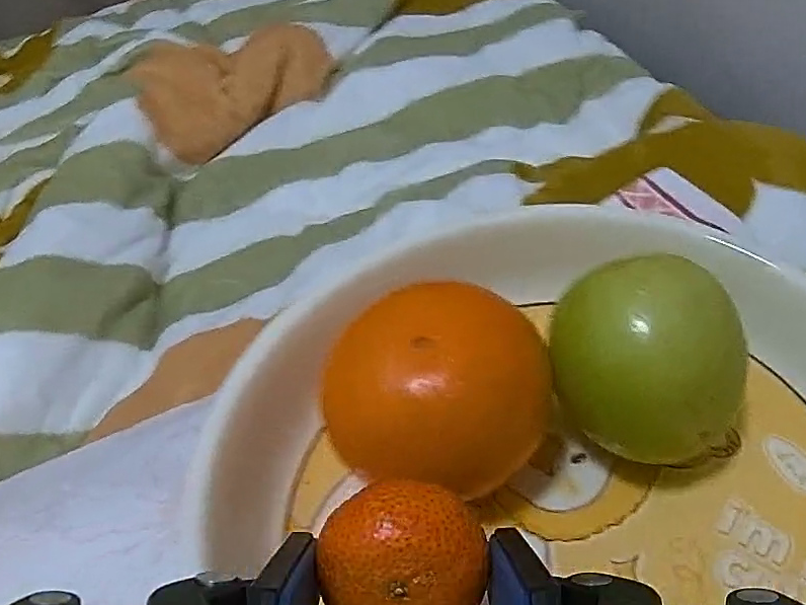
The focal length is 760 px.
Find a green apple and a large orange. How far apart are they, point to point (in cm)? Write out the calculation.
Green apple: at (647, 337), depth ≈ 18.2 cm
Large orange: at (438, 374), depth ≈ 17.9 cm
Gap across the image ≈ 5.3 cm
Depth gap = 18.2 - 17.9 = 0.3 cm
Distance = √(gap across the image² + depth gap²) = √(5.3² + 0.3²) = 5.3 cm
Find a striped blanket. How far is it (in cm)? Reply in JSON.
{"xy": [16, 251], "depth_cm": 53.1}
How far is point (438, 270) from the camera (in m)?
0.235
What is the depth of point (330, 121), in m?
0.694
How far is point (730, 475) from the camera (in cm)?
20.2
